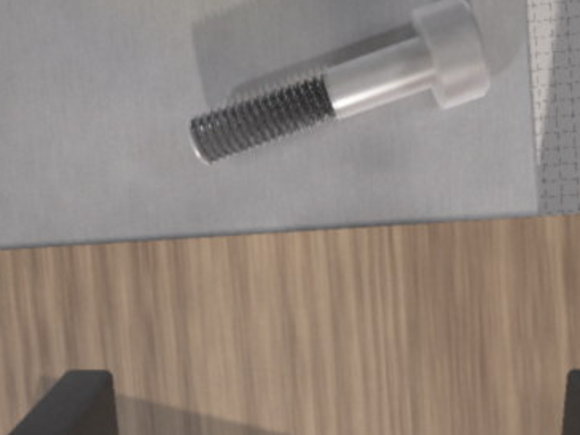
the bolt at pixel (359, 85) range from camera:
18.8 centimeters
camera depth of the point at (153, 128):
23.2 centimeters
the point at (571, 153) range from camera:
103.8 centimeters
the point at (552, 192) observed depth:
105.3 centimeters
